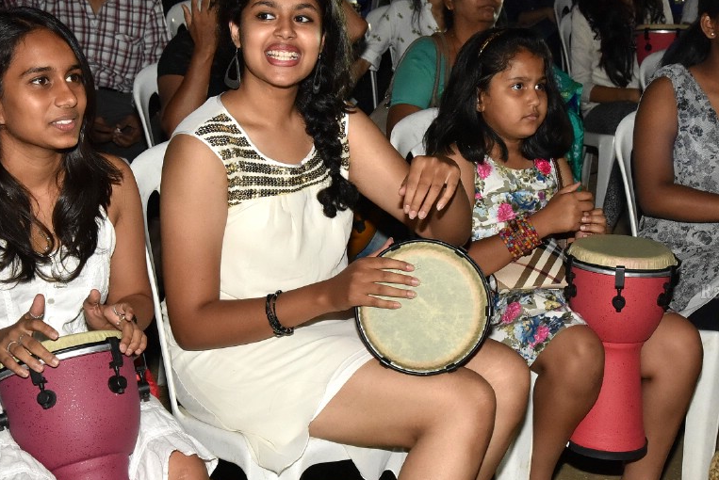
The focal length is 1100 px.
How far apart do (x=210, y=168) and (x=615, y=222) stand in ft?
8.38

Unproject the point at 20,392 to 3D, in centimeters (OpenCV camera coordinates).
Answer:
(-60, 27, 197)

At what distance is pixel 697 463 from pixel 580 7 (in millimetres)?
3185

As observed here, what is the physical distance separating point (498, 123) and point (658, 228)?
0.67m

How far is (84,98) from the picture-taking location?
232 cm

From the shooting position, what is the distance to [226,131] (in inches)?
96.3

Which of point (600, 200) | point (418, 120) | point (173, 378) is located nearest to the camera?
point (173, 378)

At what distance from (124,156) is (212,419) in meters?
2.20

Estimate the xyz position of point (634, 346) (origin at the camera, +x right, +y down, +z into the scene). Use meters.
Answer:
(0.71, 0.27, 2.81)

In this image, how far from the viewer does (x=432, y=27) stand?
17.2 ft

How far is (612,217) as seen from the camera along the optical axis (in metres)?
4.46

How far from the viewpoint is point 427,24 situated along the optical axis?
5280 mm

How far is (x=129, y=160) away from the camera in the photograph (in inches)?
169

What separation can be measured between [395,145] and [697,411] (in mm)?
1171

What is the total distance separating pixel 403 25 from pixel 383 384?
3383 millimetres

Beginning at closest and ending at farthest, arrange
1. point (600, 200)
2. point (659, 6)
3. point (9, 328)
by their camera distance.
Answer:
point (9, 328), point (600, 200), point (659, 6)

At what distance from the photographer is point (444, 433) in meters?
2.25

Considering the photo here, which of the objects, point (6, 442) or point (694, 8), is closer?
point (6, 442)

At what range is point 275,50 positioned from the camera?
97.5 inches

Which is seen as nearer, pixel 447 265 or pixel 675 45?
pixel 447 265

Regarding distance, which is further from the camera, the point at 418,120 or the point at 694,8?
the point at 694,8

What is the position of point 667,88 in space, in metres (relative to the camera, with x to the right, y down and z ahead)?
(0.93, -0.46, 3.32)

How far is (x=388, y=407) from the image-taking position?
7.54ft
